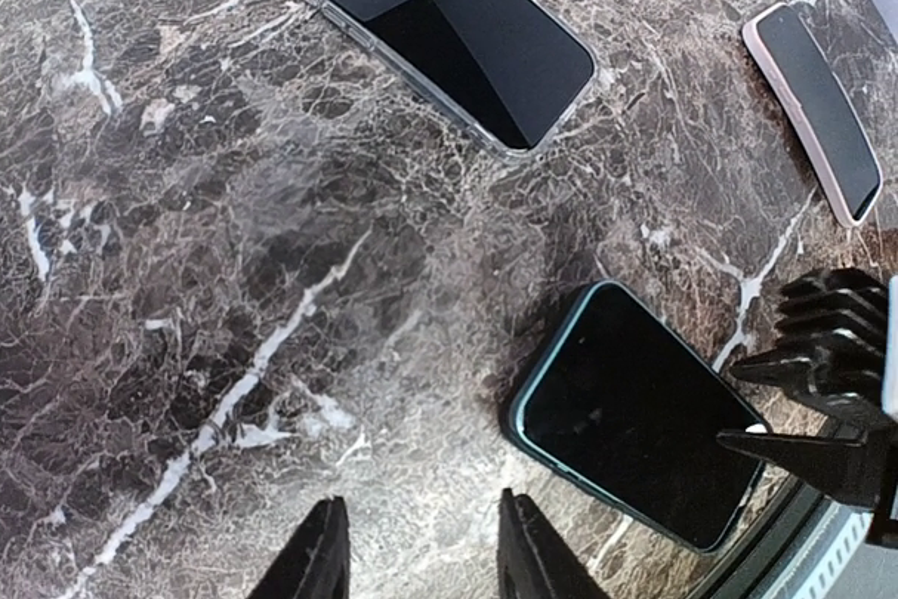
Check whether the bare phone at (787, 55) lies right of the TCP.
Yes.
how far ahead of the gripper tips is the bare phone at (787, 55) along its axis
21.3 cm.
